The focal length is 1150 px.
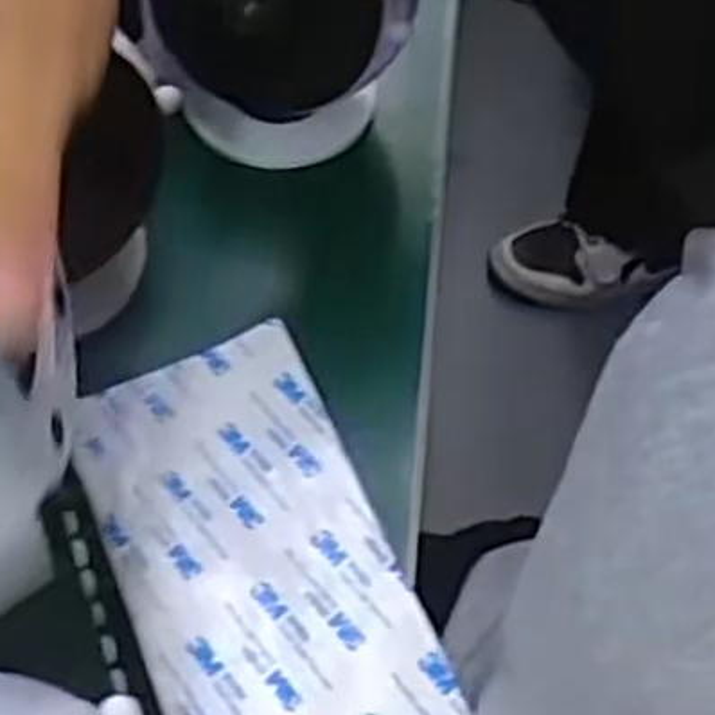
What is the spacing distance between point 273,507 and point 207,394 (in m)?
0.050

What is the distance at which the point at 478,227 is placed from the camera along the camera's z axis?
52.54 inches

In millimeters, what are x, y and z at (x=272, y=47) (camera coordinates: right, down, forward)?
(-32, -117, 424)

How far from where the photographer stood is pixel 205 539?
15.63 inches

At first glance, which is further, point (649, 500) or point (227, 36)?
point (227, 36)

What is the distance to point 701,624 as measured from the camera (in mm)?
259

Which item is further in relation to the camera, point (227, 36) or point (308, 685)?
point (227, 36)

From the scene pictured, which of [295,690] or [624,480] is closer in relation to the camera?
[624,480]

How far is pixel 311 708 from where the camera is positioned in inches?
14.68

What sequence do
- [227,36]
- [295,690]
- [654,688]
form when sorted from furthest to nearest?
[227,36] → [295,690] → [654,688]

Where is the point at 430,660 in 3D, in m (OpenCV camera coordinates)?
(0.021, 0.093, 0.385)

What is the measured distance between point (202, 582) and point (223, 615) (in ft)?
0.042

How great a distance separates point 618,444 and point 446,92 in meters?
0.319

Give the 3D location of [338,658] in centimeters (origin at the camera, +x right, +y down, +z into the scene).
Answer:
(-0.7, 9.3, 38.2)

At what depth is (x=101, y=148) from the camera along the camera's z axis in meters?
0.470

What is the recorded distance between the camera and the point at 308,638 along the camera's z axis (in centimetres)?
38.4

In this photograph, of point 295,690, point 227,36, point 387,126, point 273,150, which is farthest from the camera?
point 387,126

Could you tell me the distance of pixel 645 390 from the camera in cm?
28.4

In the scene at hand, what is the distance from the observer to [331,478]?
0.411 m

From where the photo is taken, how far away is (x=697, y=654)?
0.260 metres

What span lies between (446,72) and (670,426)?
31.9 centimetres

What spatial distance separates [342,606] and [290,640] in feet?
0.066
